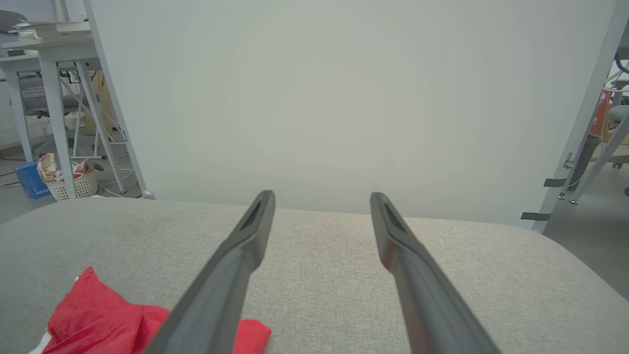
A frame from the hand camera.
Measured from the camera, the garment at (103, 318) sits behind the spot at pixel (239, 259) by 13.6 cm.
The picture puts the spot at pixel (330, 322) at a depth of 25.3 cm.
Seen from the camera, the spot at pixel (468, 274) lies at a depth of 31.4 cm.
In this image, the depth of the spot at pixel (62, 183) is roughly 132.7 cm.
A straight line from the garment at (103, 318) to the spot at pixel (501, 306) would be 41.1 cm long.
Going straight from the spot at pixel (330, 322) to the spot at pixel (468, 274) covers 19.8 cm.
